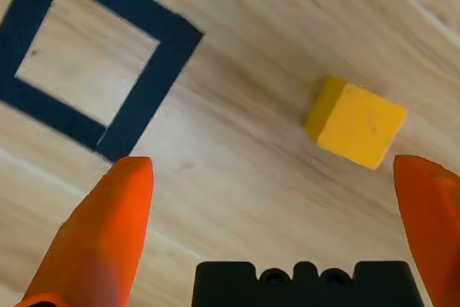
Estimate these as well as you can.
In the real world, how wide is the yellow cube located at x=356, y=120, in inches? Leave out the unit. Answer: 2.1
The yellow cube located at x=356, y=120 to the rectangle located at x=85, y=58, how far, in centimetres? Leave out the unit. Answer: 16.4
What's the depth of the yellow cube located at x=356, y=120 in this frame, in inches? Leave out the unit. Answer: 9.2
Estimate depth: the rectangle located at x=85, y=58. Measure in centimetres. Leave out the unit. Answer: 25.1
